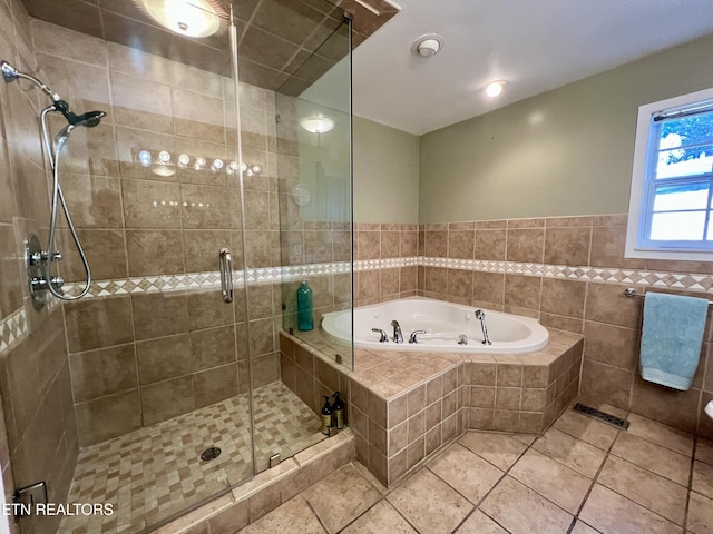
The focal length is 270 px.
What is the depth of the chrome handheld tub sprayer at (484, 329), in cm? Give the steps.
Edge pixels: (478, 309), (488, 345)
True size ≈ 30.6 cm
Size in the image = √((488 − 478)² + (345 − 309)²) = 37 px
Distance from the camera = focal length × true size ÷ size in the image = 270 × 30.6 ÷ 37 = 223.3 cm
